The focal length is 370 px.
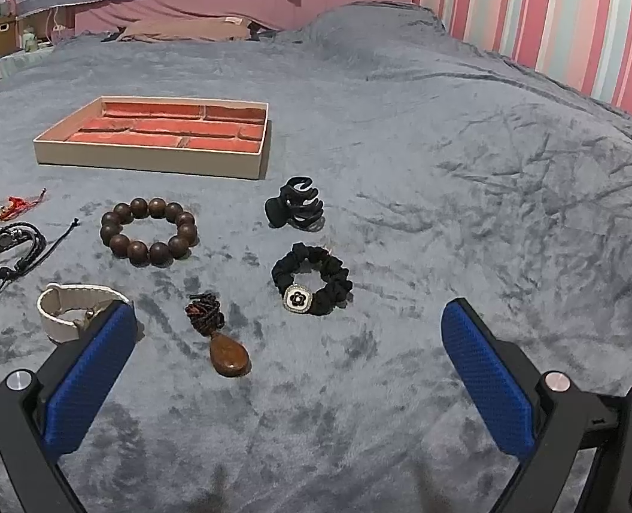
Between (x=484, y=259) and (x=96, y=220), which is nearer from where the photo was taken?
(x=96, y=220)

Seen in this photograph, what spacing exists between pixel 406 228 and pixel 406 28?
148.4 cm

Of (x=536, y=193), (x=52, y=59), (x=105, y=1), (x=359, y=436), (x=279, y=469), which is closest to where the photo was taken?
(x=279, y=469)

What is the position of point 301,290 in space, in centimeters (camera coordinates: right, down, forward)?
(-1.1, 2.7, 29.4)

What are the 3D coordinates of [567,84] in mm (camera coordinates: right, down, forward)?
(864, -530, 932)

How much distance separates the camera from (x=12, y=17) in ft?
4.357

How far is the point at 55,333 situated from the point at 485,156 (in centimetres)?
55.2

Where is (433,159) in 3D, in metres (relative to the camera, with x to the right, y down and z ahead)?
(0.174, -0.136, 0.510)

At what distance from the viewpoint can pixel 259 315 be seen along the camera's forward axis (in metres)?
0.283

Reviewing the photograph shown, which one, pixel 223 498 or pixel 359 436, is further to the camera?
pixel 359 436

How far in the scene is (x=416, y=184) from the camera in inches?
18.27

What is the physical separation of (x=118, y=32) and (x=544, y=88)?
1.951 metres

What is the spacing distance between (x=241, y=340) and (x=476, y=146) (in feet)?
1.493

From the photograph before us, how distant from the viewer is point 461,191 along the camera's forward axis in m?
0.449

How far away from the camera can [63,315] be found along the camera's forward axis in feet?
0.788

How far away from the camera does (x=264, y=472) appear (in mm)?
184

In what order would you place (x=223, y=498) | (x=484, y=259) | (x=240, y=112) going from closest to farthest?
(x=223, y=498) < (x=484, y=259) < (x=240, y=112)

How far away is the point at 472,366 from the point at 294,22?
2.094 m

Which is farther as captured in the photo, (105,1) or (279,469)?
(105,1)

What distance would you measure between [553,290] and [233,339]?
1.023 feet

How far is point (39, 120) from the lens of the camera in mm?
532

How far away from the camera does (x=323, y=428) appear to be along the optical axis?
0.213 metres

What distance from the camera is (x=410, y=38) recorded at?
52.01 inches
